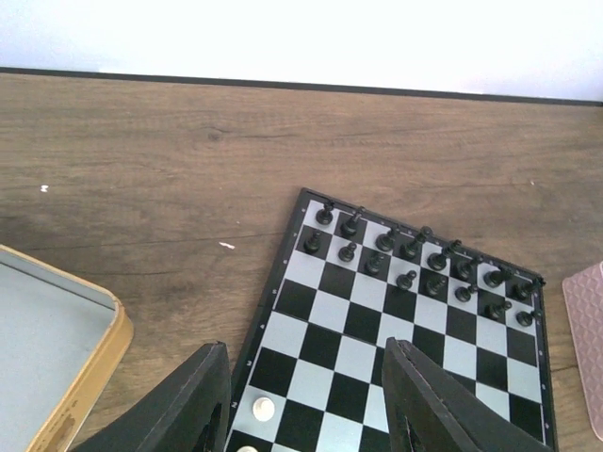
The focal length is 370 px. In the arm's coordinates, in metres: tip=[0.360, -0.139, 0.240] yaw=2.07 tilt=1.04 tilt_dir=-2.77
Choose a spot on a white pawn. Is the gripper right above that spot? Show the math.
White pawn: at (262, 409)
Going straight down, the gripper lands at: (246, 434)
Gap right in the picture ≈ 0.010 m
Gap up in the picture ≈ 0.017 m
Picture right, in the arm's axes = (cos(yaw), sin(yaw)) = (cos(2.07), sin(2.07)) = (-0.479, 0.878)
Picture up, in the arm's axes = (-sin(yaw), cos(yaw)) = (-0.878, -0.479)
Move = gap right × picture right + gap up × picture up = 0.010 × (-0.479, 0.878) + 0.017 × (-0.878, -0.479) = (-0.020, 0.001) m
Target = tip + move = (0.360, -0.139) + (-0.020, 0.001) = (0.340, -0.138) m
Distance to move = √((-0.020)² + 0.001²) = 0.02002 m
Lined up (within 0.02 m)? 0.02002 ≥ 0.02, so no
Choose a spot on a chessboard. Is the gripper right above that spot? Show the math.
Chessboard: at (359, 278)
Going straight down, the gripper lands at: (246, 434)
Gap right in the picture ≈ 0.096 m
Gap up in the picture ≈ 0.133 m
Picture right, in the arm's axes = (cos(yaw), sin(yaw)) = (cos(2.07), sin(2.07)) = (-0.479, 0.878)
Picture up, in the arm's axes = (-sin(yaw), cos(yaw)) = (-0.878, -0.479)
Move = gap right × picture right + gap up × picture up = 0.096 × (-0.479, 0.878) + 0.133 × (-0.878, -0.479) = (-0.163, 0.021) m
Target = tip + move = (0.360, -0.139) + (-0.163, 0.021) = (0.197, -0.118) m
Distance to move = √((-0.163)² + 0.021²) = 0.164 m
Lined up (within 0.02 m)? 0.164 ≥ 0.02, so no
